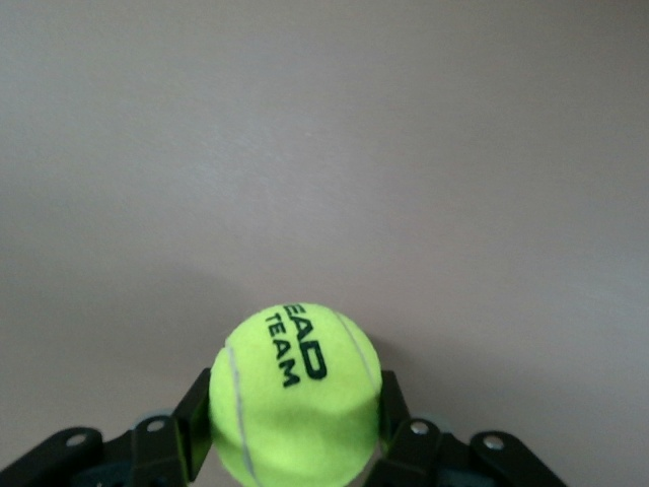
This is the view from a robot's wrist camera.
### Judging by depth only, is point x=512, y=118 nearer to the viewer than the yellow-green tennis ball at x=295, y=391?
Nope

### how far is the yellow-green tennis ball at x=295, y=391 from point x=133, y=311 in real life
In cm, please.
distance from point x=133, y=311 to the yellow-green tennis ball at x=295, y=391 is roughly 14.9 cm

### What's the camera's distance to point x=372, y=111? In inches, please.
Point x=372, y=111 appears at a camera distance of 9.4 in.

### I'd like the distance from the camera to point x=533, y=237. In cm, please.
From the lens, point x=533, y=237 is about 23.2 cm away.

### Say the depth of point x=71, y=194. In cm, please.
Point x=71, y=194 is at a depth of 24.1 cm.

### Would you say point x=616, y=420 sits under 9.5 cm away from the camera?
Nope

